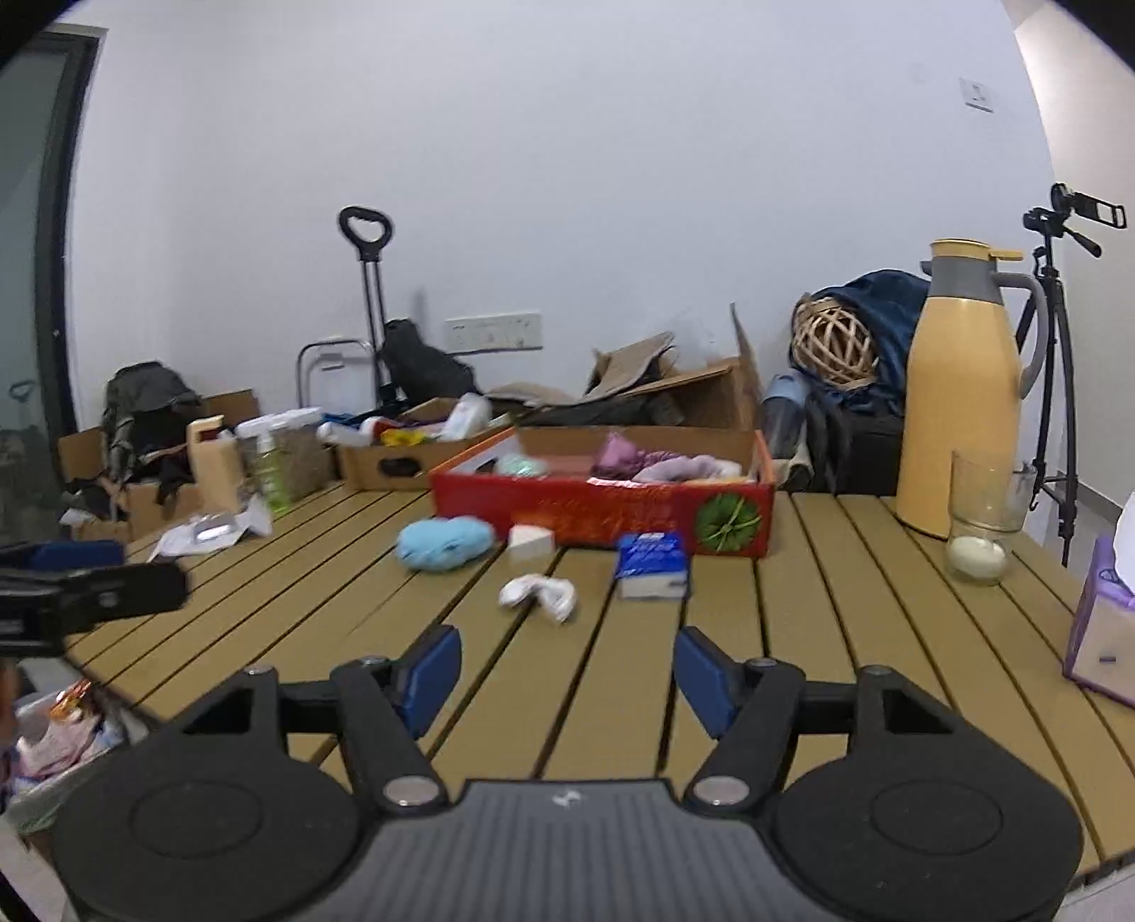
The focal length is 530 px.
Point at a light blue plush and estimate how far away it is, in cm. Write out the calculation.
Location: (444, 543)
Edge pixels: (395, 547), (497, 542)
Span in pixels = √((497 - 395)² + (547 - 542)²) = 102 px
Actual span ≈ 9.4 cm
Depth = focal length · actual span / span in pixels = 530 · 9.4 / 102 = 48.8 cm
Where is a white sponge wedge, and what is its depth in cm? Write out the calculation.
Location: (530, 543)
Edge pixels: (507, 542), (555, 545)
Span in pixels = √((555 - 507)² + (545 - 542)²) = 48 px
Actual span ≈ 4.5 cm
Depth = focal length · actual span / span in pixels = 530 · 4.5 / 48 = 49.7 cm
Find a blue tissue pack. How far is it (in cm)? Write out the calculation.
Location: (651, 566)
Edge pixels: (617, 565), (688, 567)
Span in pixels = √((688 - 617)² + (567 - 565)²) = 71 px
Actual span ≈ 5.5 cm
Depth = focal length · actual span / span in pixels = 530 · 5.5 / 71 = 41.1 cm
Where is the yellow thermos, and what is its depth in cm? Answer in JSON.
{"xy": [969, 391], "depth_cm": 38.9}
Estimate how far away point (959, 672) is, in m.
0.264
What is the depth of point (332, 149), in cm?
113.0
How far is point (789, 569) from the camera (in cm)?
42.7
